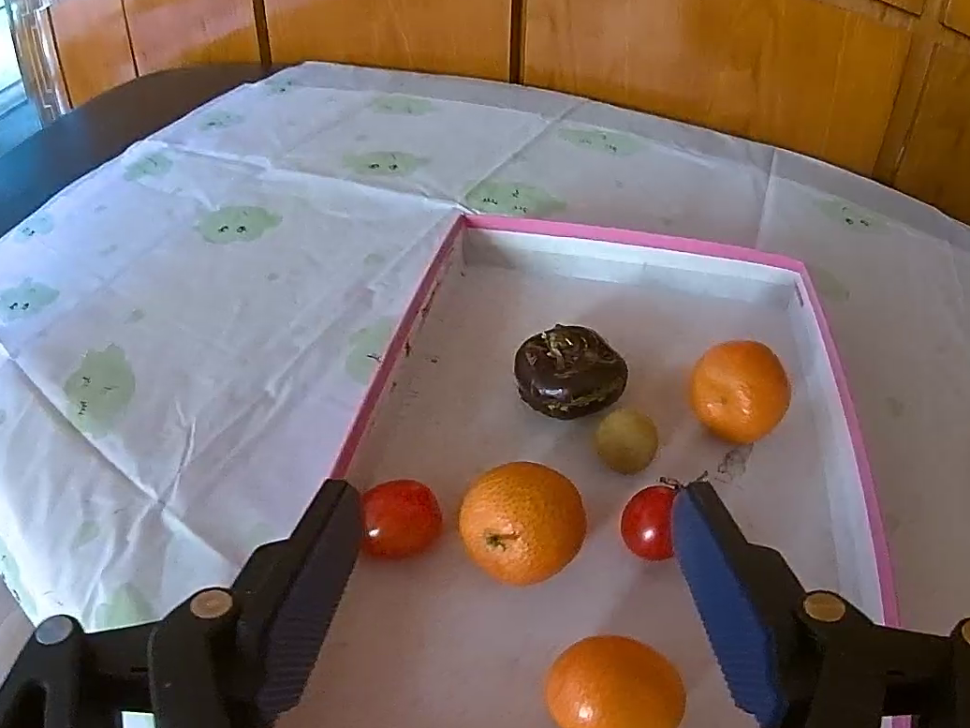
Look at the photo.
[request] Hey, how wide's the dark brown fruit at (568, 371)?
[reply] Approx. 0.043 m
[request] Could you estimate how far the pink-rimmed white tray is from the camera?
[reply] Approx. 0.232 m
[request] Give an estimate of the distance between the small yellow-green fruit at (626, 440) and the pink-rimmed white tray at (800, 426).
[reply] Approx. 0.091 m
